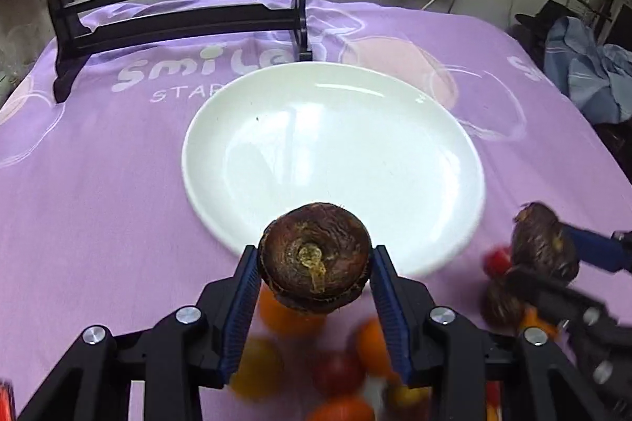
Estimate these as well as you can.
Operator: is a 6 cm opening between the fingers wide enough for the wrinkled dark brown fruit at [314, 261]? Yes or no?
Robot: yes
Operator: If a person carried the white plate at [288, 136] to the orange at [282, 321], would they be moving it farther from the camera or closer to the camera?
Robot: closer
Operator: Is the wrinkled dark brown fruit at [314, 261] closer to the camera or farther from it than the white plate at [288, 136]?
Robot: closer
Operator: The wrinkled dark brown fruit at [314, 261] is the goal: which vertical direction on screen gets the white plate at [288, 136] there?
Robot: down
